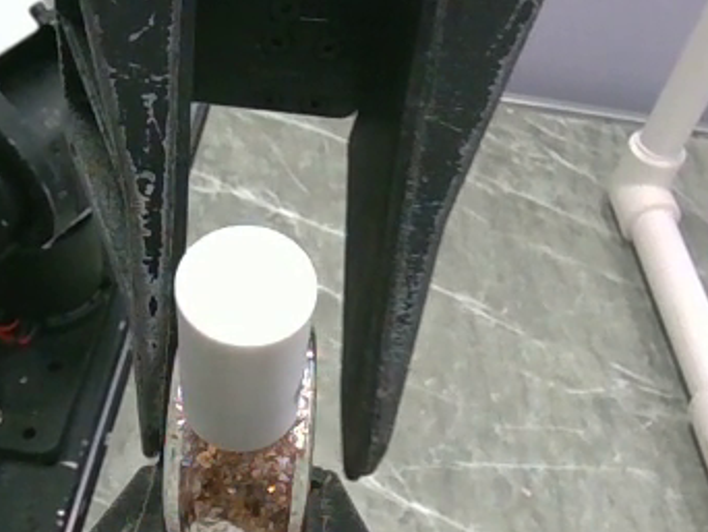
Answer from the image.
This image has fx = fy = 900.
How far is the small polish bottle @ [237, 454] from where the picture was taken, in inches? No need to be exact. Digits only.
5

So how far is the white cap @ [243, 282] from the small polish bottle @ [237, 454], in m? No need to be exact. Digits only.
0.03

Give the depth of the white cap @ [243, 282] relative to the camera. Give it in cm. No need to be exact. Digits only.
10

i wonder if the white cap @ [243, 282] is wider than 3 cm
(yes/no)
No.

